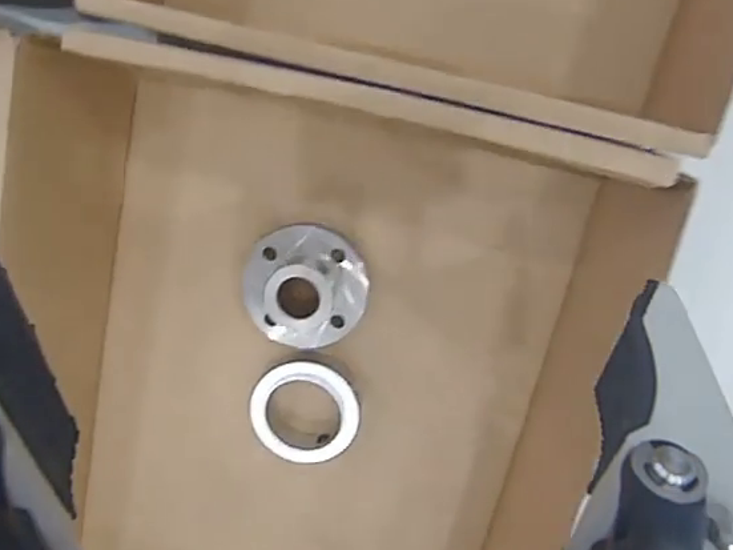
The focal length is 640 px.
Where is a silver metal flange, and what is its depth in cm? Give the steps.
Location: (303, 277)
Endpoints: (242, 286), (369, 286)
Size in pixels = 369 - 242 = 127 px
True size ~ 5.6 cm
Distance from the camera = focal length * true size / size in pixels = 640 * 5.6 / 127 = 28.2 cm
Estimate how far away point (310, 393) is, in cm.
29.9
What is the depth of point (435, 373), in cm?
28.7
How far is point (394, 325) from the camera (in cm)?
28.4
